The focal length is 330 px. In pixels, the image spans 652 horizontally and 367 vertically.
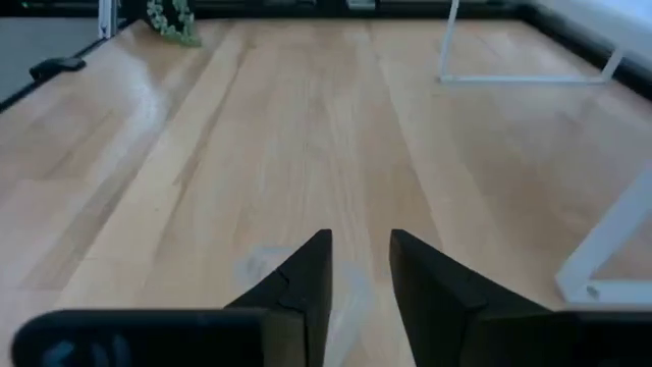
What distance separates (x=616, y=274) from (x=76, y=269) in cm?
33.6

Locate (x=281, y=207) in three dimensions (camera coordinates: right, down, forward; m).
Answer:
(-0.034, 0.016, 0.247)

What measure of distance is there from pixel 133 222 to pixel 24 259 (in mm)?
66

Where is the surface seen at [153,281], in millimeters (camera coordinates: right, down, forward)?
(-106, 59, 200)

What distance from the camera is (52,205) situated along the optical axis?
0.822 ft

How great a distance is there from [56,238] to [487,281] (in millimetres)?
273

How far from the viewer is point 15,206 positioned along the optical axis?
25.0 centimetres

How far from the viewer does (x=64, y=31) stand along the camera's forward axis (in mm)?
543

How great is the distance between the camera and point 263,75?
0.421 metres

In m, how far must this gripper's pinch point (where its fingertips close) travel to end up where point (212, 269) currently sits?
0.133

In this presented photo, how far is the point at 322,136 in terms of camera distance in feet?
1.042

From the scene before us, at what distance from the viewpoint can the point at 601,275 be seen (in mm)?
200

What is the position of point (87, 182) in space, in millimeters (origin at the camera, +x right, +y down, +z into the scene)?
(-198, -2, 269)

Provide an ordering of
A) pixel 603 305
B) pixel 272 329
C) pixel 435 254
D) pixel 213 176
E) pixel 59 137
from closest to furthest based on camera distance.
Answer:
pixel 272 329 < pixel 435 254 < pixel 603 305 < pixel 213 176 < pixel 59 137

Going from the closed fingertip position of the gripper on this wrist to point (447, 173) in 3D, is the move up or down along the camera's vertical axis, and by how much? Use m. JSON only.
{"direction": "up", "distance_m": 0.028}

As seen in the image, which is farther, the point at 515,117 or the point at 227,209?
the point at 515,117

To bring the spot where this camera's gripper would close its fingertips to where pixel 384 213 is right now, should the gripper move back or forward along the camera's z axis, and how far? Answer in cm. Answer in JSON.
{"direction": "forward", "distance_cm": 13.2}

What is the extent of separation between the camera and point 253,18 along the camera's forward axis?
613mm

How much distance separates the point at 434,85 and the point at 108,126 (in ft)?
1.188

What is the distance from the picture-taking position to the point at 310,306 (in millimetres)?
62

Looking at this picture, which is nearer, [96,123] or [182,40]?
[96,123]

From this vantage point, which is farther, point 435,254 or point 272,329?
point 435,254

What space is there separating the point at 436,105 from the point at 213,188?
9.75 inches

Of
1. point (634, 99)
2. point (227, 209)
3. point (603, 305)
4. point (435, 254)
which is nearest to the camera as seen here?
point (435, 254)

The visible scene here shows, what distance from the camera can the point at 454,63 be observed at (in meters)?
0.445

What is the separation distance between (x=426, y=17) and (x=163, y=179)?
0.557 m

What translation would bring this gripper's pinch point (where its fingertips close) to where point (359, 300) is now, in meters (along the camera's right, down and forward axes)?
(0.008, 0.048, 0.082)
